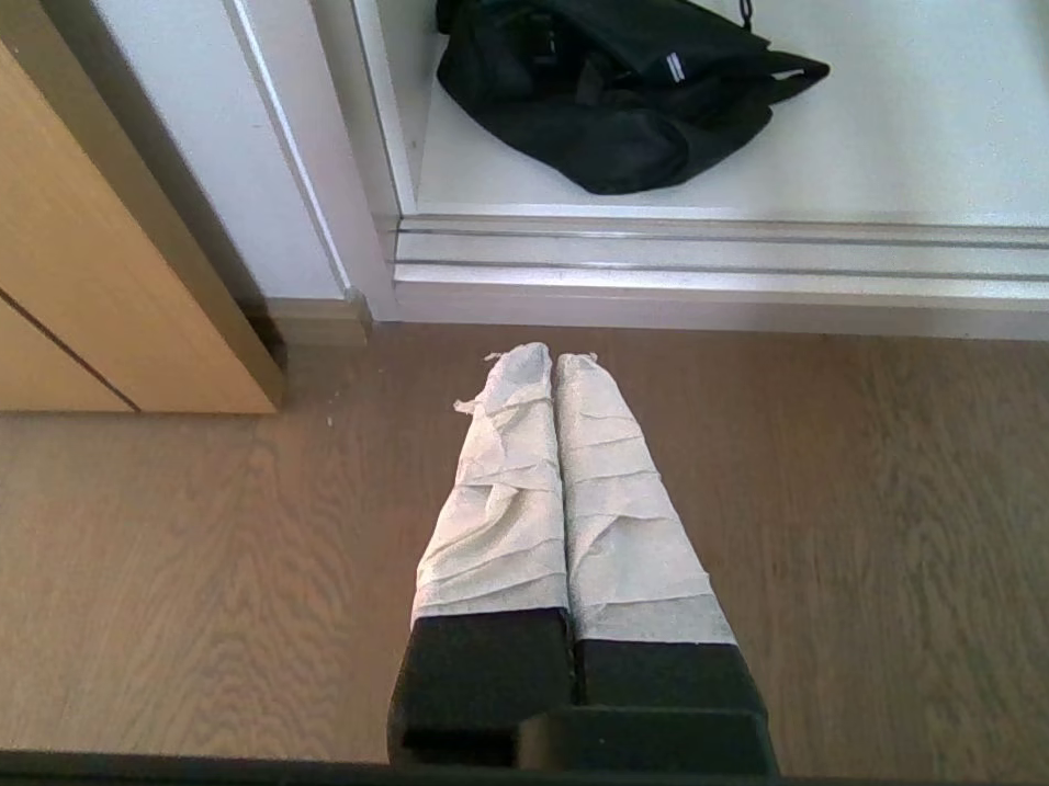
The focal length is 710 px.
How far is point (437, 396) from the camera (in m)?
0.796
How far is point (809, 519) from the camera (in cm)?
71.5
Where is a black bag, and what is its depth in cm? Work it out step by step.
Location: (623, 86)
Endpoints: (452, 97), (790, 97)
Span in pixels = 790 - 452 = 338 px
True span ~ 39.0 cm
Depth = focal length * true span / span in pixels = 710 * 39.0 / 338 = 81.9 cm
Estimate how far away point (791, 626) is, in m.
0.674
